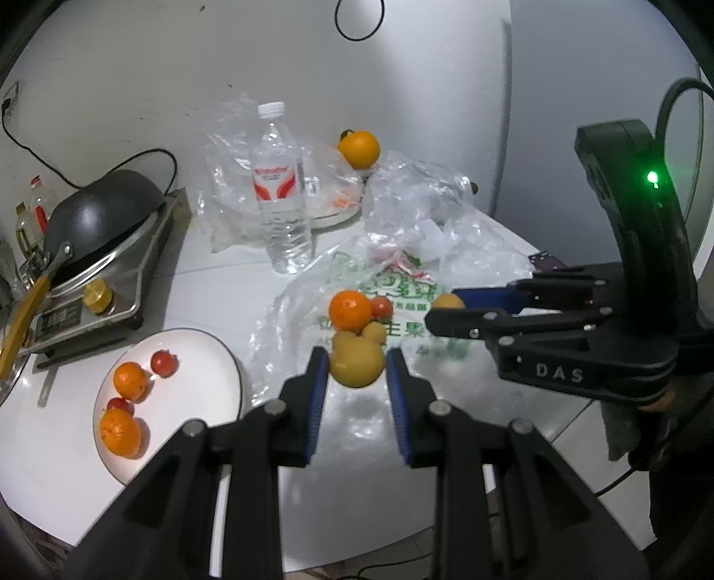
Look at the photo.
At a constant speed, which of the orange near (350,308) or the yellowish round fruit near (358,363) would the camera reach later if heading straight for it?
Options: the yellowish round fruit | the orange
the orange
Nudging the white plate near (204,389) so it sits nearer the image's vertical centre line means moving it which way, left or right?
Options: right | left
right
